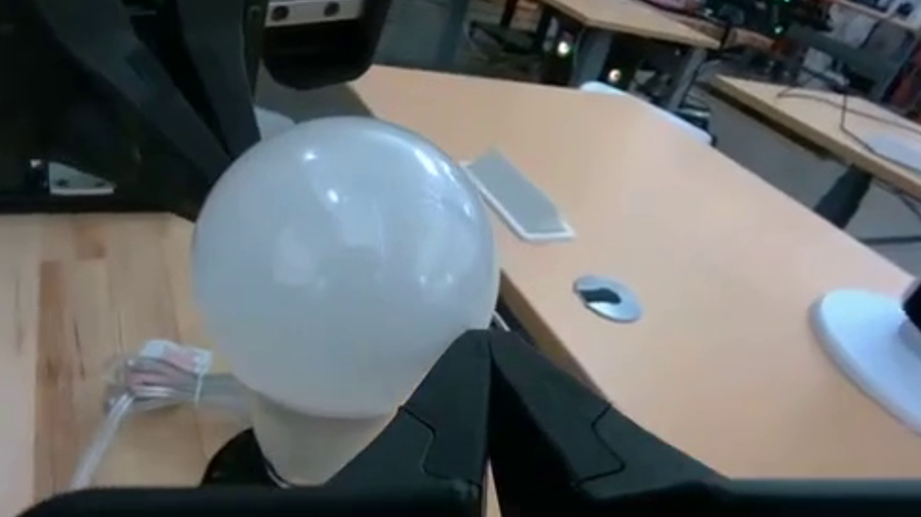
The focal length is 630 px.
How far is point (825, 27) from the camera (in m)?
3.82
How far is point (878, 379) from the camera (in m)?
0.63
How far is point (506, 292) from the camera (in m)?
0.62
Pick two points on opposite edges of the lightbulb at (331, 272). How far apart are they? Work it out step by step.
True size ≈ 6.2 cm
Endpoints: (233, 371), (448, 157)
Size in the image = √((448 − 233)² + (371 − 157)²) = 303 px
